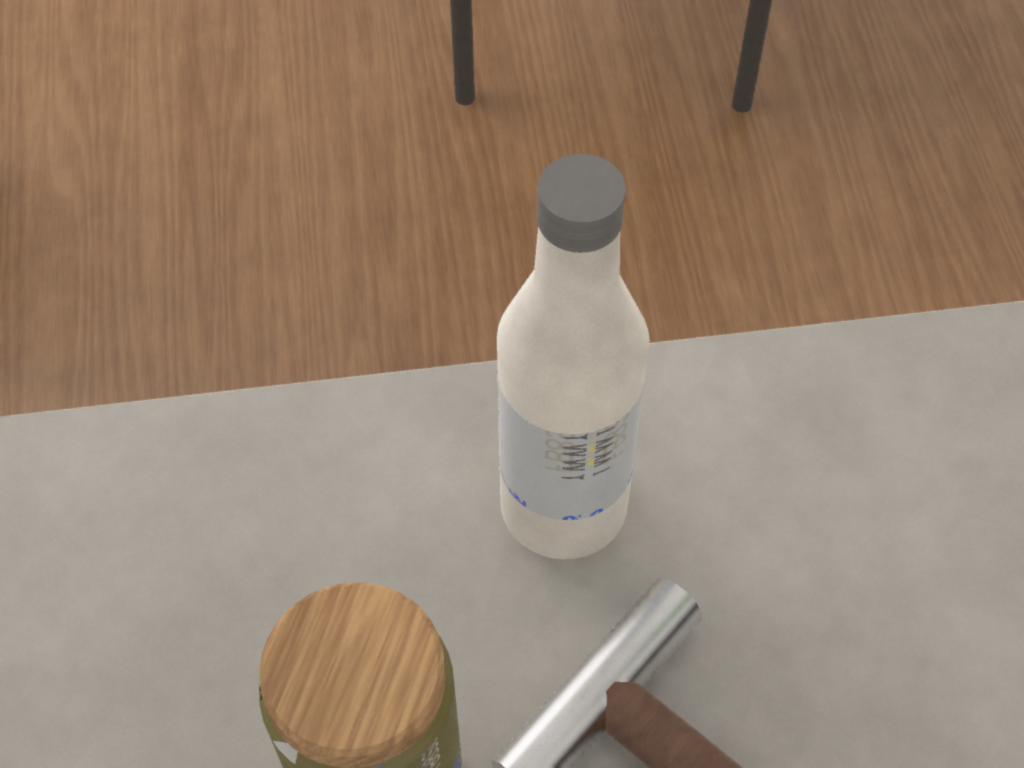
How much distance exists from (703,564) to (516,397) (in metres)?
0.153

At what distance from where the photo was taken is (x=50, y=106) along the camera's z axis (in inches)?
81.20

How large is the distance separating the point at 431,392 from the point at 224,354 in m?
1.149

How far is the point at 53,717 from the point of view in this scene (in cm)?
65.3

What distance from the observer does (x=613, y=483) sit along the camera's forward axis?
645 millimetres

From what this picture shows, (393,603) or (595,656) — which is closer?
(393,603)

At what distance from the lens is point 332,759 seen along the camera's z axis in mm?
500

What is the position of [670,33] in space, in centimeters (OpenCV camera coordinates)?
(22.5, -49.7, 213.2)

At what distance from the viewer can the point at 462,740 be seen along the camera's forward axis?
25.49 inches

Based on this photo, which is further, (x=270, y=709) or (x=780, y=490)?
(x=780, y=490)

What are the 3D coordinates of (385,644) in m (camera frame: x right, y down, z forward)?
(-0.043, 0.089, 0.516)

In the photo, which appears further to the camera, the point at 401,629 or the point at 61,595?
the point at 61,595

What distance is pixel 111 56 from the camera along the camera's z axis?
2.112 m

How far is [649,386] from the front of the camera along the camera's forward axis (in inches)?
29.23

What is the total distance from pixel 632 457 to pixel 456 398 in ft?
0.402

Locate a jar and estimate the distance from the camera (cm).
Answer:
[359,683], 50.9 cm

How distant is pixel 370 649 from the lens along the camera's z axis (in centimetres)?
51.5

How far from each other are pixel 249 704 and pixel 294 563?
0.069 m
